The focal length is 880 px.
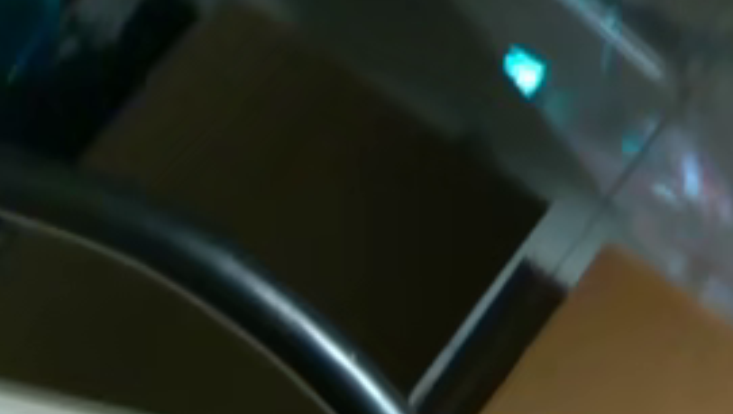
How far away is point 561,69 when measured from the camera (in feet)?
11.39

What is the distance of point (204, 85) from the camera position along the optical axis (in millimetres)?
1539

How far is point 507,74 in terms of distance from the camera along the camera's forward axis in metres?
3.49

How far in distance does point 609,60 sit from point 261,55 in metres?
2.25

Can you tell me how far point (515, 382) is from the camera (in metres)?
1.00

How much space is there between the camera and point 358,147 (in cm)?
128.9

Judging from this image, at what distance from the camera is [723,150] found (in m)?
2.87

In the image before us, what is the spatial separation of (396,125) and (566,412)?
1.625ft

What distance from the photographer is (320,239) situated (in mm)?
1243

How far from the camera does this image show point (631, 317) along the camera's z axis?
37.59 inches

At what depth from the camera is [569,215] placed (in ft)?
3.51

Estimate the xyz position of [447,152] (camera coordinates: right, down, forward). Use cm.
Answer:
(11.4, -7.4, 120.0)

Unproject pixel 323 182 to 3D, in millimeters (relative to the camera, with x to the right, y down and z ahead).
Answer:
(-57, -36, 1290)

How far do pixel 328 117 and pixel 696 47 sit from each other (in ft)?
6.30

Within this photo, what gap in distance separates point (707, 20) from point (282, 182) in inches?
77.01

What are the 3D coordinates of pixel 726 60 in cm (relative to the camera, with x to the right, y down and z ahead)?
(119.5, -48.5, 276.9)
